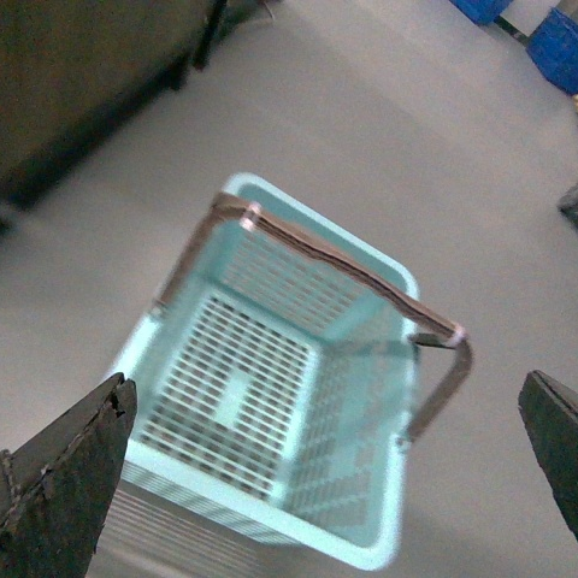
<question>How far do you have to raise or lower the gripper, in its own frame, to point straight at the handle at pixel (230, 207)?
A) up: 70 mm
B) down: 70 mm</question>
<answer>B</answer>
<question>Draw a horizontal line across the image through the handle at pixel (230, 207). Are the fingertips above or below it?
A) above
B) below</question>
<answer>B</answer>
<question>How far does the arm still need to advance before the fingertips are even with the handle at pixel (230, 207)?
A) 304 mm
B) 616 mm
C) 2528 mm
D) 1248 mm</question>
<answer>A</answer>
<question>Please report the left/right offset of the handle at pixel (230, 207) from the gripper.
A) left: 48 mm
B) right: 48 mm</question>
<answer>A</answer>
